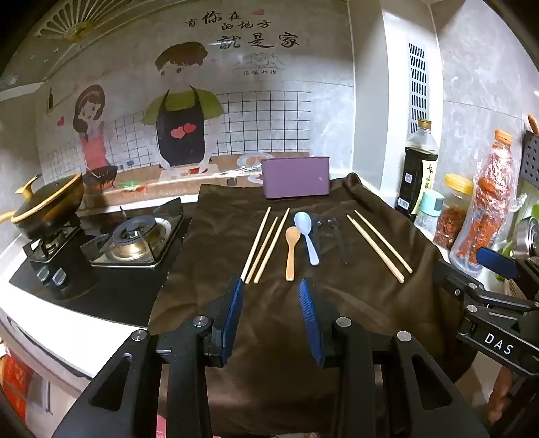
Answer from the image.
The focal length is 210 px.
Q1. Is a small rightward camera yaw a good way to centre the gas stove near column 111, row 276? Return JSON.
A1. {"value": "no"}

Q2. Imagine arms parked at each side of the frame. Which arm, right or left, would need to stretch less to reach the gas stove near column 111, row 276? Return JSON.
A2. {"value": "left"}

